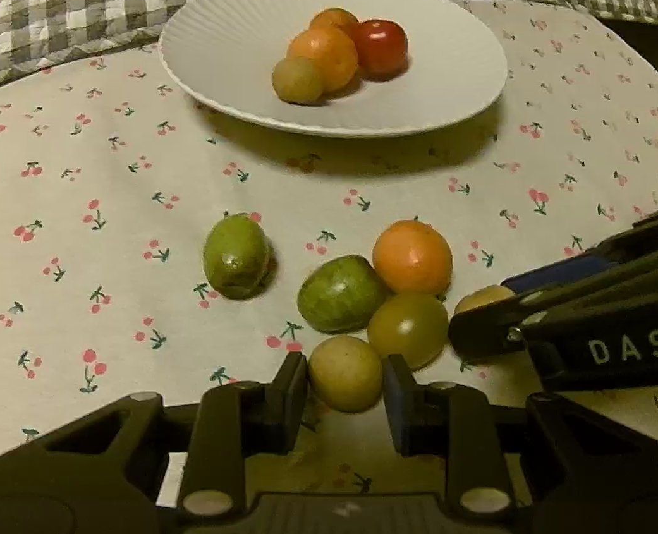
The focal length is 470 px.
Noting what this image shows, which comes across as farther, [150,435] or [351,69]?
[351,69]

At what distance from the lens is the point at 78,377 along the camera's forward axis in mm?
168

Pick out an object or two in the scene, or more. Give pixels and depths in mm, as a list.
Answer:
- pale yellow-green fruit (346, 373): 147 mm

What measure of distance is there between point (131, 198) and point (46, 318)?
73mm

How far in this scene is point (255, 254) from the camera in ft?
0.614

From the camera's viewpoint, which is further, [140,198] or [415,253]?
[140,198]

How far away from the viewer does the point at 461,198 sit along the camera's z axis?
23.4 cm

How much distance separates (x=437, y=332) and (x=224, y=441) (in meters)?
0.110

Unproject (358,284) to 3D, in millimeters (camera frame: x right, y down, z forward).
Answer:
(11, 6, 179)

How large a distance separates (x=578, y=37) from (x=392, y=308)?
0.366m

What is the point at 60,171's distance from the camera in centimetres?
22.8

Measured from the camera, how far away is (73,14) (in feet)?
0.905

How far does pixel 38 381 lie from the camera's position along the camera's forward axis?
0.540 feet

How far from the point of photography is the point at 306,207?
0.745 feet

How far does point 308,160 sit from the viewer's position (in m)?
0.243

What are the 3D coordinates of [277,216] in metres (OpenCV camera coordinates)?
(-0.024, -0.024, 0.222)

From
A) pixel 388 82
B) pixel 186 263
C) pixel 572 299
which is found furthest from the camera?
pixel 388 82

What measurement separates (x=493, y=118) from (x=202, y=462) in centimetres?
27.6
